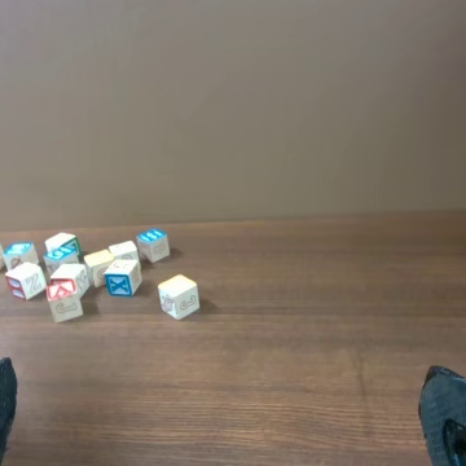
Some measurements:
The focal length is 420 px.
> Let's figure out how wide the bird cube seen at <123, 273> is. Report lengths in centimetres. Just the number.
3.8
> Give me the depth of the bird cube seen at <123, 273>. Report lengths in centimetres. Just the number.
45.7
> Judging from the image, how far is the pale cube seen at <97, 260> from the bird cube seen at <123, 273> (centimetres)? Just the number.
4.8
